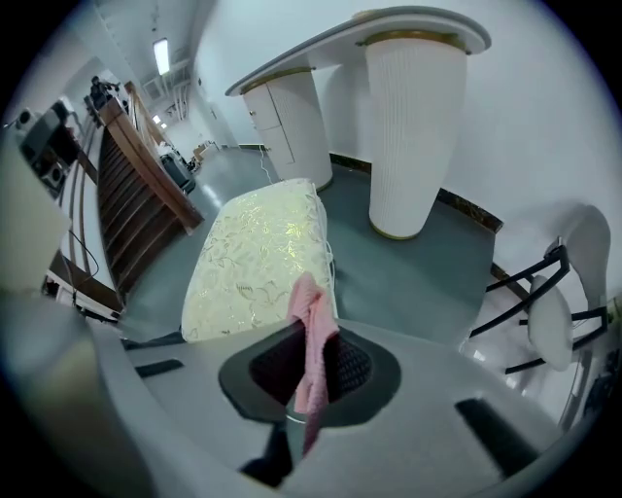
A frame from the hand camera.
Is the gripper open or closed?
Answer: The gripper appears to be closed on a pink item.
Estimate the distance from the camera to the spot at <263, 264>.
Answer: approx. 211 mm
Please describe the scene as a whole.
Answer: The scene is an indoor space with white walls and a grey-green floor, viewed through a fisheye lens above a gripper that holds a pink fabric-like item. A cream padded surface with a shiny pattern stands in the centre, and behind it is a table or counter on two thick white bases with gold-coloured trim. A chair with a dark frame is on the right, while a brown slatted wooden structure and assorted equipment are on the left.
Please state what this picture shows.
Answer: The picture shows a wide-angle view from a gripper holding a pink cloth-like item in front of a cream-coloured, patterned padded surface in a white-walled room.
